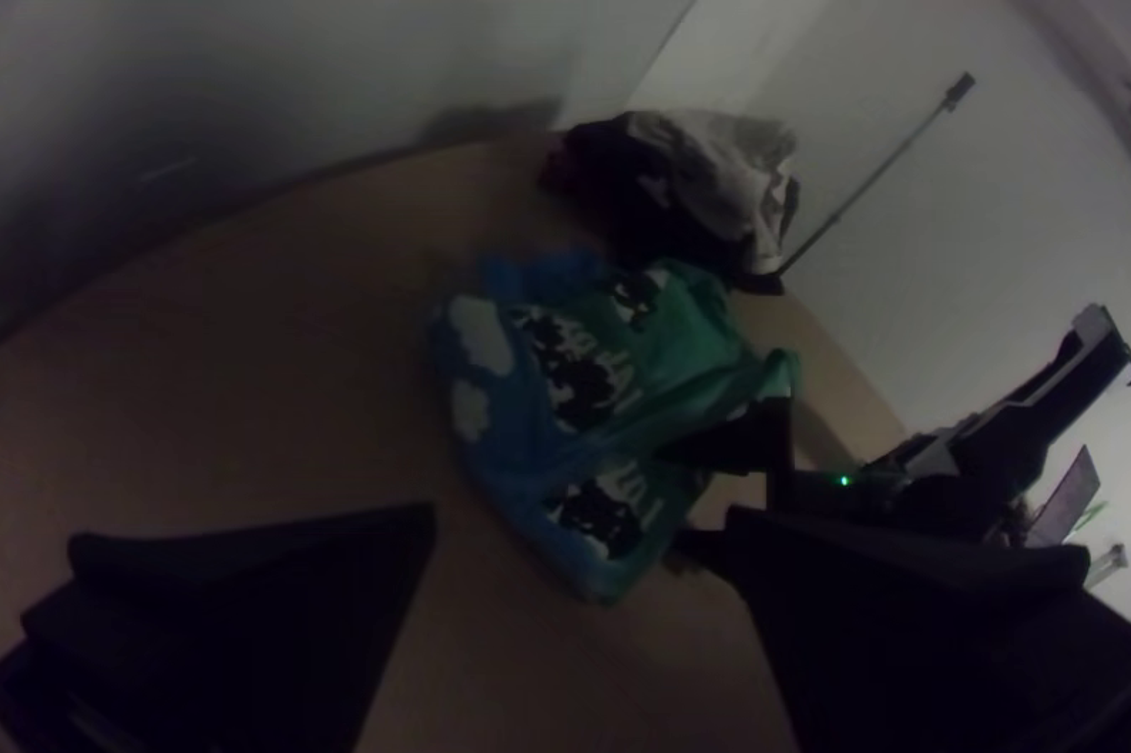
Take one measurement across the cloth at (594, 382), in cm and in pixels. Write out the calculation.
Actual span ≈ 24.3 cm
Opposite edges: (484, 272), (701, 489)
Apparent span = √((701 − 484)² + (489 − 272)²) = 307 px
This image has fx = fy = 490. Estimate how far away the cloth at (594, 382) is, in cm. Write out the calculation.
Depth = focal length × actual span / apparent span = 490 × 24.3 / 307 = 38.8 cm
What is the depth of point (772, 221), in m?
0.529
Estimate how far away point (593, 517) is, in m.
0.328
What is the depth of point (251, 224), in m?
0.349
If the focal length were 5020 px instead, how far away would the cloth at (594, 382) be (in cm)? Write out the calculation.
Depth = focal length × actual span / apparent span = 5020 × 24.3 / 307 = 397.3 cm
